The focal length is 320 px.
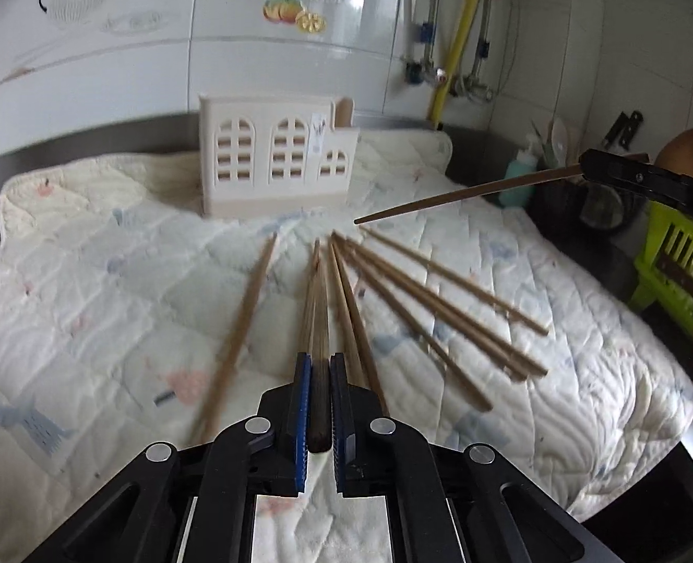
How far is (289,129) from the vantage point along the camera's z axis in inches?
12.65

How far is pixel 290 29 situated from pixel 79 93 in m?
0.316

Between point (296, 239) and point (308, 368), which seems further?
point (296, 239)

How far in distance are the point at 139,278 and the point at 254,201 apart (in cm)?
16.4

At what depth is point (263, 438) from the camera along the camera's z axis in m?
0.073

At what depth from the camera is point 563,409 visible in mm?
199

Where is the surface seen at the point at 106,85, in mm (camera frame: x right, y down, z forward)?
(-312, -263, 276)

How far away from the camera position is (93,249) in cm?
26.4

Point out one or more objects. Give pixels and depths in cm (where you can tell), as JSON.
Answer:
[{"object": "cream utensil holder", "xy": [274, 174], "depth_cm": 34.8}, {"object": "quilted cloth", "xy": [84, 283], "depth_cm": 22.3}, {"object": "green basket", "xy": [678, 257]}]

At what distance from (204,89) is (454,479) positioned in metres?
0.486

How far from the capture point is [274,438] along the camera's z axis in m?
0.076

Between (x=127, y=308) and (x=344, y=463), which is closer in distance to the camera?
(x=344, y=463)

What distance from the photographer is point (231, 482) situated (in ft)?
0.186

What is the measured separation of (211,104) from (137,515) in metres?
0.335

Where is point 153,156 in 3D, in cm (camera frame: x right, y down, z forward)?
(-24.8, -16.4, 34.0)

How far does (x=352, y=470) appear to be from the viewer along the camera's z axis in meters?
0.068

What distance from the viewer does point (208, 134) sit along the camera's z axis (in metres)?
0.290

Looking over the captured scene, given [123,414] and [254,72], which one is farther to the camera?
[254,72]
